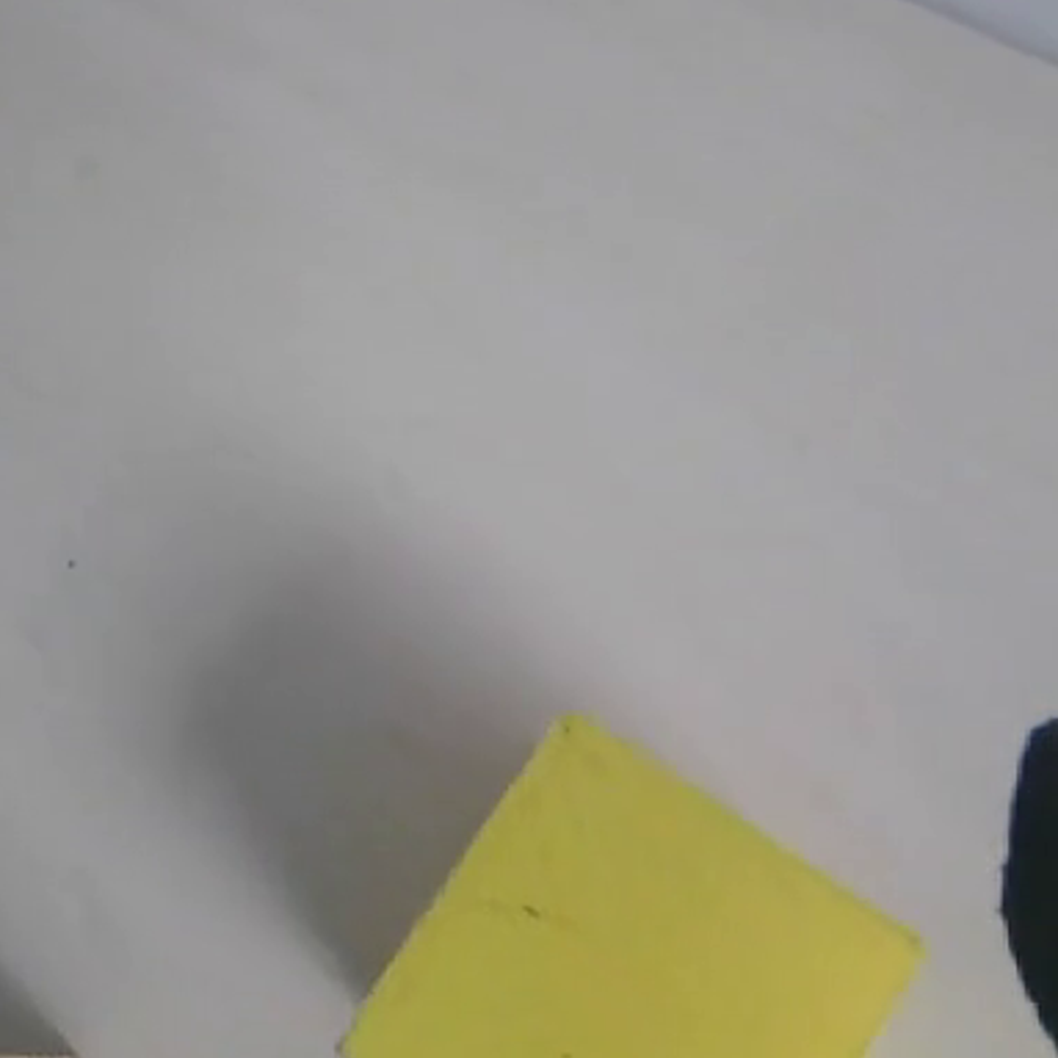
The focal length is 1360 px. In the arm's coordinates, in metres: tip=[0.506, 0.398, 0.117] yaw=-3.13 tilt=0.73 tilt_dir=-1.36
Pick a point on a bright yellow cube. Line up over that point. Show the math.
Bright yellow cube: pixel (636, 987)
Where the gripper would land: (550, 884)
Gap right in the picture ≈ 0.012 m
Gap up in the picture ≈ -0.014 m
Picture right, in the arm's axes = (cos(yaw), sin(yaw)) = (cos(-3.13), sin(-3.13)) = (-1.000, -0.012)
Picture up, in the arm's axes = (-sin(yaw), cos(yaw)) = (0.012, -1.000)
Move = gap right · picture right + gap up · picture up = 0.012 · (-1.000, -0.012) + (-0.014) · (0.012, -1.000) = (-0.012, 0.014) m
Goal = tip + move = (0.506, 0.398) + (-0.012, 0.014) = (0.494, 0.412) m
Length of the move = √((-0.012)² + 0.014²) = 0.018 m
Lined up before the move (within 0.02 m)? 0.018 < 0.02, so yes
